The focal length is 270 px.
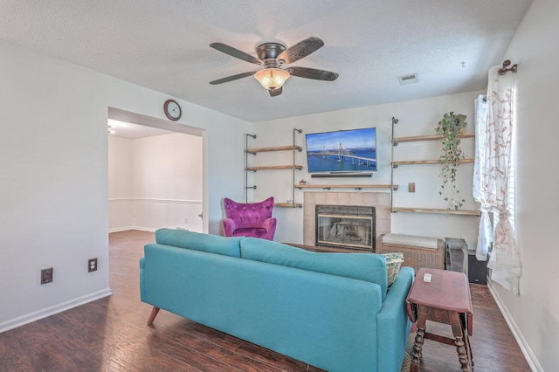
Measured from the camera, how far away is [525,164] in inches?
77.1

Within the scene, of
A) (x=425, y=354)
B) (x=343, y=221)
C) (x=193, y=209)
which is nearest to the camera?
(x=425, y=354)

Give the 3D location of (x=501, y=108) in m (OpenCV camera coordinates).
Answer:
(1.83, -0.64, 2.23)

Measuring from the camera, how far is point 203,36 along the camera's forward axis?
7.38 ft

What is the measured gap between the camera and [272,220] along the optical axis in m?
4.38

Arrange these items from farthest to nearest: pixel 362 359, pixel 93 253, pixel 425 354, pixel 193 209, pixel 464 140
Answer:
pixel 193 209
pixel 464 140
pixel 93 253
pixel 425 354
pixel 362 359

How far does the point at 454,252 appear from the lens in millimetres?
3359

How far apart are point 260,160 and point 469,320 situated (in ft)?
14.2

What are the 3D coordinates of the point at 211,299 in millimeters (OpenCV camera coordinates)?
(-484, 816, 1944)

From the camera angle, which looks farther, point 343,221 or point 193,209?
point 193,209

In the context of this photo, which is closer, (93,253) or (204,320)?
(204,320)

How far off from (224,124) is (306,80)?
6.65ft

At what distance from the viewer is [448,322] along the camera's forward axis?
1.45 m

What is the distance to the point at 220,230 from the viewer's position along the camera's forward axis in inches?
184

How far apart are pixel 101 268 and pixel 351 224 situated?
3.53m

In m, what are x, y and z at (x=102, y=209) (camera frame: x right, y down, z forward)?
(-1.95, 0.26, 3.00)

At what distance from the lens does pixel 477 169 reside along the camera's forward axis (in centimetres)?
313

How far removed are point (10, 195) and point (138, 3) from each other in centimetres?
197

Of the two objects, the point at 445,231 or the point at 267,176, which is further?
the point at 267,176

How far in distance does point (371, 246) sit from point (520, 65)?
296cm

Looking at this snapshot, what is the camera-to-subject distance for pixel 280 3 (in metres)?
1.85

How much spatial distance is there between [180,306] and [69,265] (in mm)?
1459

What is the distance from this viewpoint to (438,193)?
385 cm
